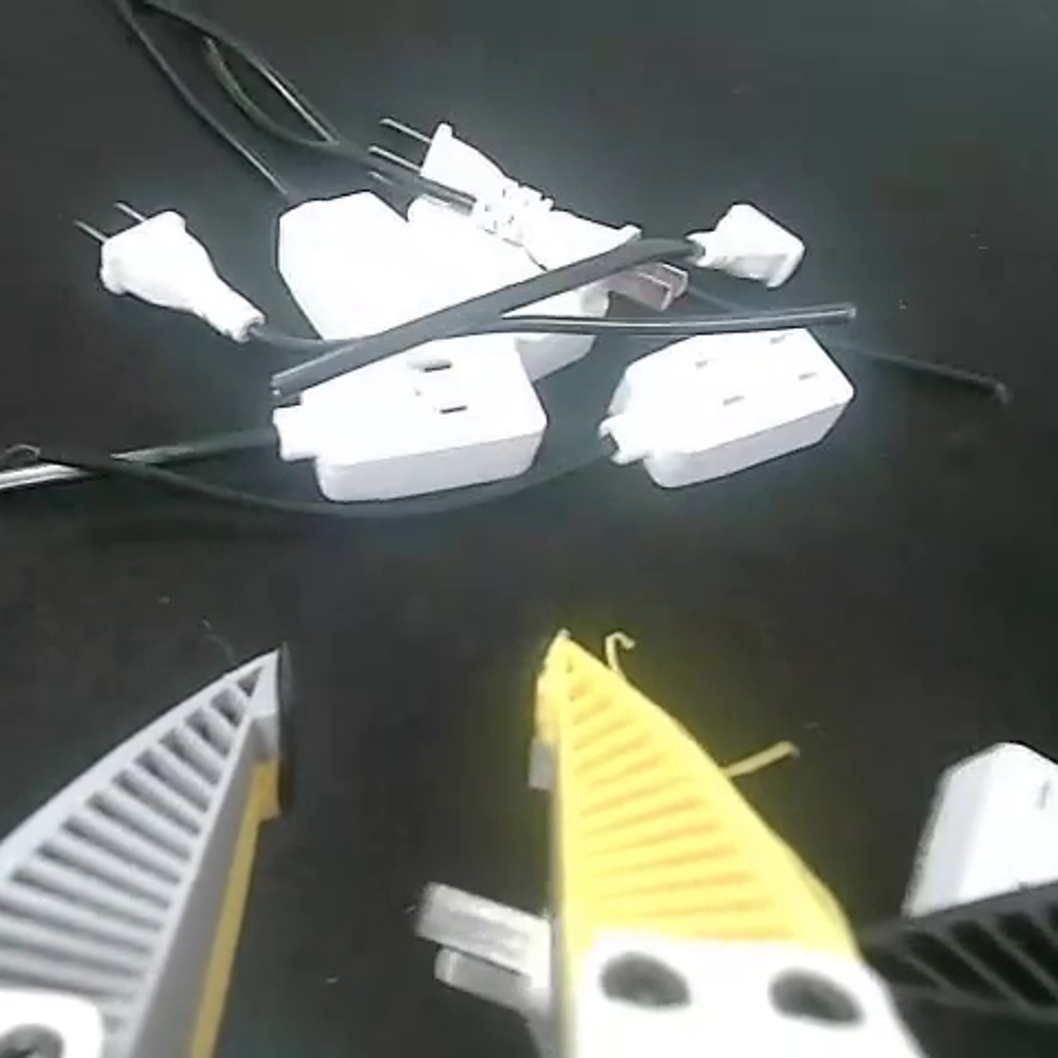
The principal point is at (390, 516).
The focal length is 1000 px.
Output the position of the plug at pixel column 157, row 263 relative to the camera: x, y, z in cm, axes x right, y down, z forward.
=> (-5.3, -5.8, 23.3)
